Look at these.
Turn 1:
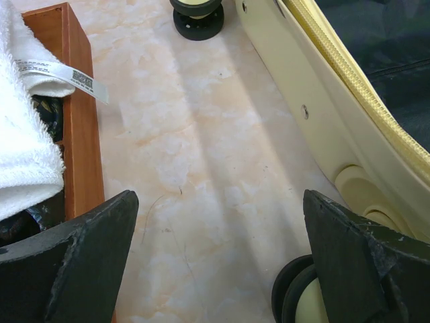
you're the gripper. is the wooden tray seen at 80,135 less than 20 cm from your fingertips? yes
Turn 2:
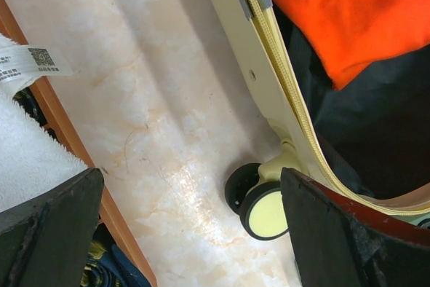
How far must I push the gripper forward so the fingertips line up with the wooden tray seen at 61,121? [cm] 8.7 cm
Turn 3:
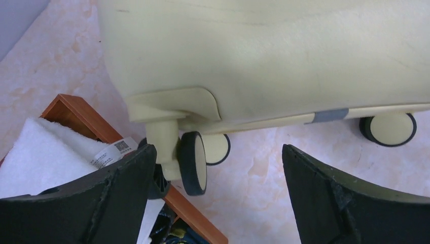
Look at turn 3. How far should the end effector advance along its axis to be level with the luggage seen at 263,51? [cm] 3.3 cm
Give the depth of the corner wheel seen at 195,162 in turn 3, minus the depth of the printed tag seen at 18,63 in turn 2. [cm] -3.8 cm
